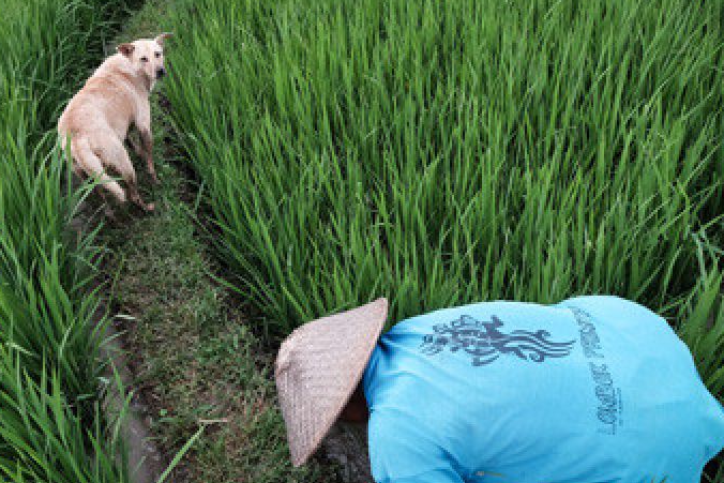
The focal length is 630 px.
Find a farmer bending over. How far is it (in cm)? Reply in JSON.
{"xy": [495, 420], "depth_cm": 113.5}
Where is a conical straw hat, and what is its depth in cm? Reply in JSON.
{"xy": [323, 373], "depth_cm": 120.7}
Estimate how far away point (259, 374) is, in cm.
188.5
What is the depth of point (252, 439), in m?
1.741
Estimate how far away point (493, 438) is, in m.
1.145
